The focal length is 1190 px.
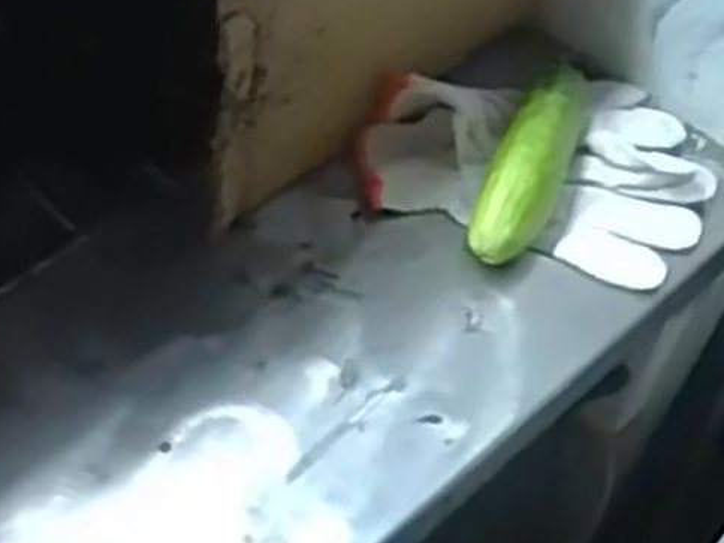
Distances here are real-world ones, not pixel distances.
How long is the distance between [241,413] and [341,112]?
18.0cm

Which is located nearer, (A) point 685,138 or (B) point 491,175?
(B) point 491,175

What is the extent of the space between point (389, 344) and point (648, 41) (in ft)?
0.817

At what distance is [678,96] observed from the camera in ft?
2.326

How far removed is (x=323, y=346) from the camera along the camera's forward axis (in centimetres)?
59.1

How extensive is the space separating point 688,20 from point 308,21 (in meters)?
0.237

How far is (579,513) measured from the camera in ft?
2.701

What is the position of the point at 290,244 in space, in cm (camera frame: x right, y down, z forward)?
(-3.8, -1.4, 63.2)

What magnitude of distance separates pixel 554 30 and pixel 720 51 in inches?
4.17

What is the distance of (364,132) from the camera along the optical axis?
67.1 centimetres

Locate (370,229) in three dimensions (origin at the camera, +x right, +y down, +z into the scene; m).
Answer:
(0.004, -0.022, 0.641)

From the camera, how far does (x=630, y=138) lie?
27.39 inches

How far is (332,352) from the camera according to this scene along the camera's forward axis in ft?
1.935

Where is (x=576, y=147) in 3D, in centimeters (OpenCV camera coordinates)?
(11.8, -6.9, 67.0)

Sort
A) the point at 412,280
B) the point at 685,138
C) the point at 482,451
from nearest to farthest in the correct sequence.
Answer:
the point at 482,451 < the point at 412,280 < the point at 685,138

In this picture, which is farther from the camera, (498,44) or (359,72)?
(498,44)

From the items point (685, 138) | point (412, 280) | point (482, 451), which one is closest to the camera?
point (482, 451)

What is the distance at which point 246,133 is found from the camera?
573mm

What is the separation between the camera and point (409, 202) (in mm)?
650

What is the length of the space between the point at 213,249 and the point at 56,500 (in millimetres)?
161

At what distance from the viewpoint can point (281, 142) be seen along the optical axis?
1.995ft

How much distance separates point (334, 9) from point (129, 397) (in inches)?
8.20
